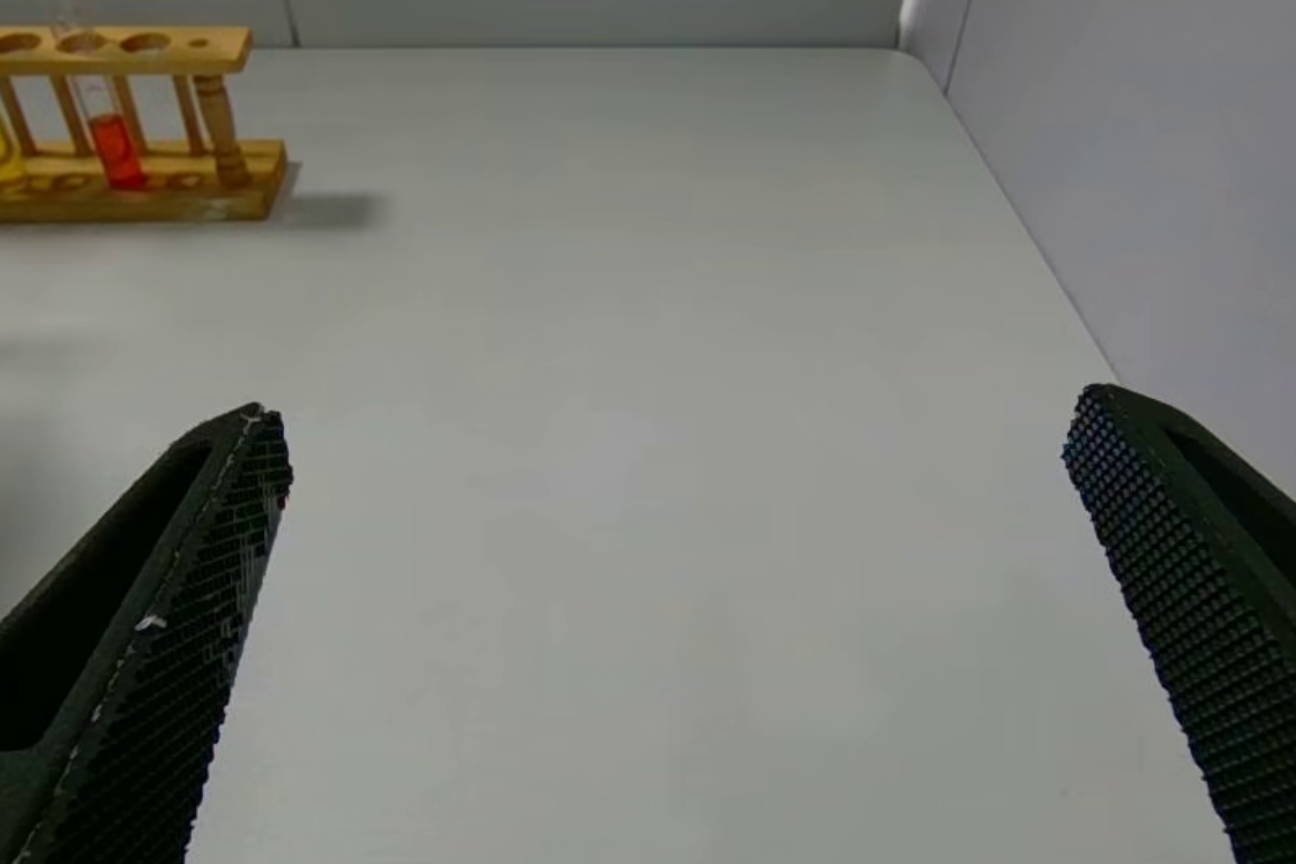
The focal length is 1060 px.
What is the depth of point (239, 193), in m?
0.582
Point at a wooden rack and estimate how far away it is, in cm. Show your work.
Position in the image: (218, 172)
Edge pixels: (10, 28), (10, 221)
Size in pixels = 221 - 28 = 193 px
Real size ≈ 9.8 cm
Depth = focal length · real size / size in pixels = 1060 · 9.8 / 193 = 53.8 cm
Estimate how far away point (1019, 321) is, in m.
0.534
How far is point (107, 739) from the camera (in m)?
0.077
